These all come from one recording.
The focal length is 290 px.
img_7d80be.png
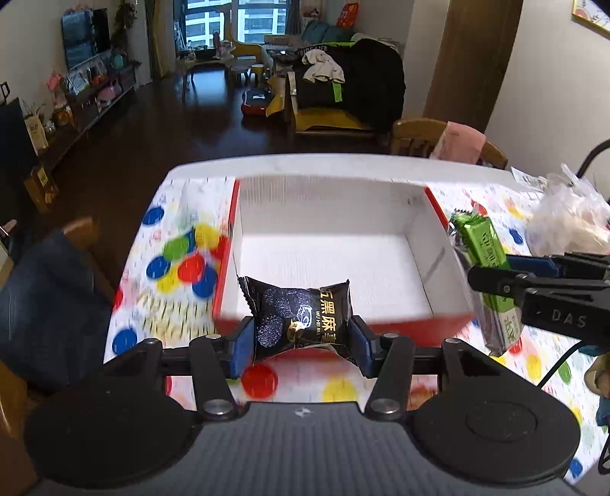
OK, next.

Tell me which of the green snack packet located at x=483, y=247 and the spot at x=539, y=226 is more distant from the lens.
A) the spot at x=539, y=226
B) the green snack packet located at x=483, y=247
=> A) the spot at x=539, y=226
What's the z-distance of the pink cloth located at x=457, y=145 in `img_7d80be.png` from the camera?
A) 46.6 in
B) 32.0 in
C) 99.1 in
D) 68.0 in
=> B) 32.0 in
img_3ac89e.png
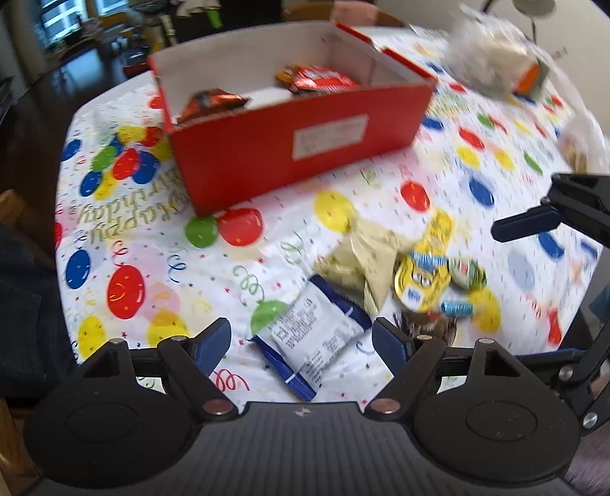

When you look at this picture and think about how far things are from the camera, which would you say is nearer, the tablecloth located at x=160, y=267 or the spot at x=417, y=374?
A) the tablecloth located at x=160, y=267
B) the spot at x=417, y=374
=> B) the spot at x=417, y=374
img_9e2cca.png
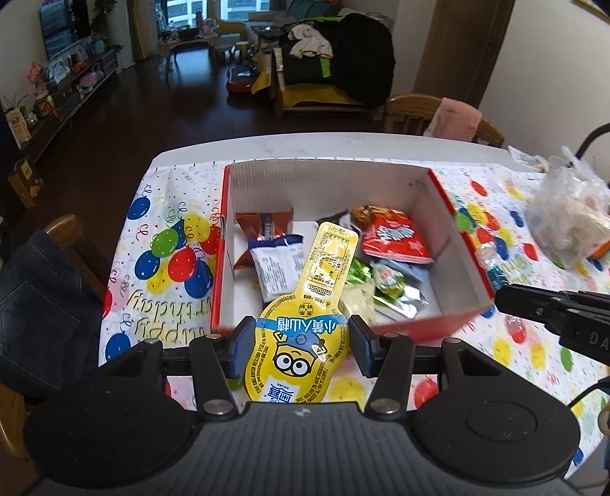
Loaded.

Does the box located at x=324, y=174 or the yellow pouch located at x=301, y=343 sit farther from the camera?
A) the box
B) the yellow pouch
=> A) the box
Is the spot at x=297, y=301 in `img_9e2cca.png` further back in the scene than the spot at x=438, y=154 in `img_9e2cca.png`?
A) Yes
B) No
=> B) No
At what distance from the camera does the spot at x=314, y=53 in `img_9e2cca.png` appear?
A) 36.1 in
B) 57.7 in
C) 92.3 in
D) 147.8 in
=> B) 57.7 in
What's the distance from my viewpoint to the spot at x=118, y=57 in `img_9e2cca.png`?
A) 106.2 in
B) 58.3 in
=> A) 106.2 in
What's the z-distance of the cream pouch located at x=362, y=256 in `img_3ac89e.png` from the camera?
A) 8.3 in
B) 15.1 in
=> A) 8.3 in
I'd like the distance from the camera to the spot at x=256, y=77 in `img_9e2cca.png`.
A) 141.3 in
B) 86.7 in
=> B) 86.7 in
